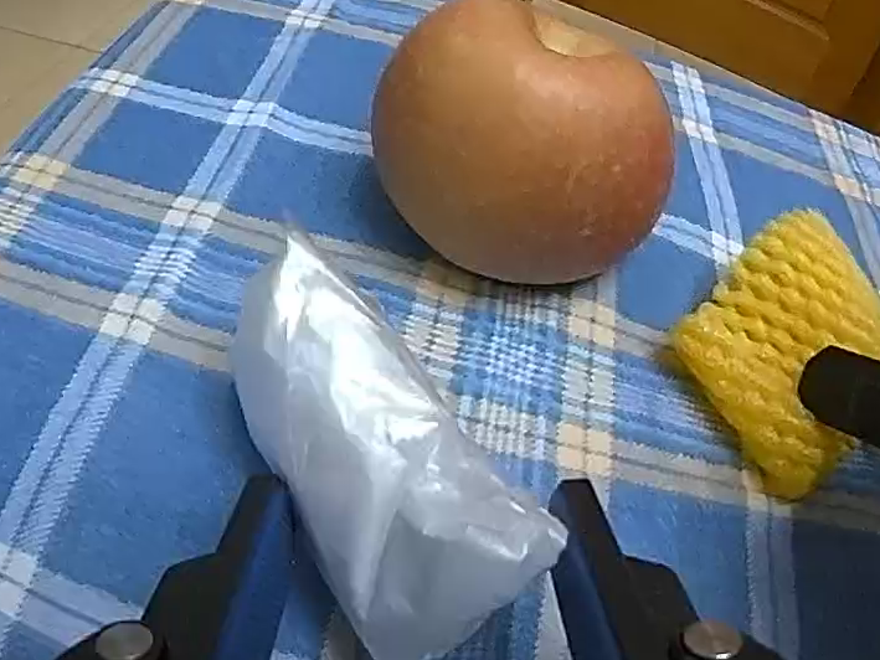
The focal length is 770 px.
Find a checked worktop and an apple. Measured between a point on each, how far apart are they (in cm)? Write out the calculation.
Checked worktop: at (41, 400), depth ~ 14.5 cm
Apple: at (521, 138), depth ~ 15.6 cm
Difference in the image plane ~ 11.5 cm
Depth difference = 15.6 - 14.5 = 1.1 cm
Total distance = sqrt(difference in the image plane**2 + depth difference**2) = sqrt(11.5**2 + 1.1**2) = 11.6 cm
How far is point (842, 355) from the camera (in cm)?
15.6
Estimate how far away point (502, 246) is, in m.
0.17
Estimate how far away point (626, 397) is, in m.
0.18
